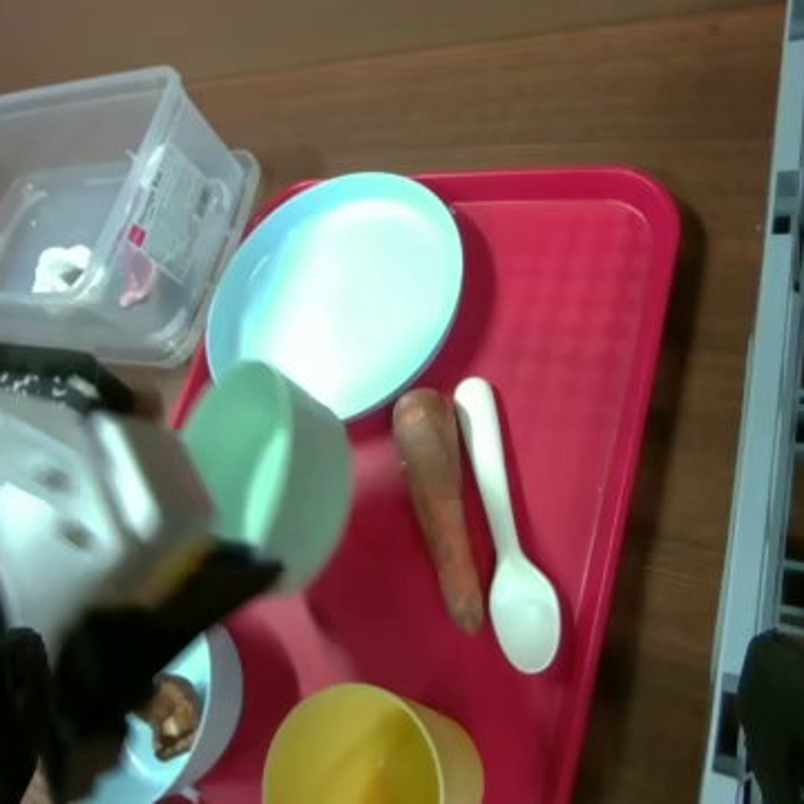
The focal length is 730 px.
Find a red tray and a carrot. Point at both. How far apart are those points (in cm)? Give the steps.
Red tray: at (568, 231), depth ≈ 42.6 cm
Carrot: at (425, 416), depth ≈ 38.2 cm
Difference across the image ≈ 13.8 cm
Depth difference = 42.6 - 38.2 = 4.4 cm
Total distance = √(difference across the image² + depth difference²) = √(13.8² + 4.4²) = 14.5 cm
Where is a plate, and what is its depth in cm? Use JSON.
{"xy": [340, 286], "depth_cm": 48.2}
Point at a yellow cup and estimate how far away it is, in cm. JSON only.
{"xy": [365, 749], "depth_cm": 31.9}
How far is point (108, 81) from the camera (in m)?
0.526
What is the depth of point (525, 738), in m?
0.332
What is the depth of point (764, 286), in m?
0.265
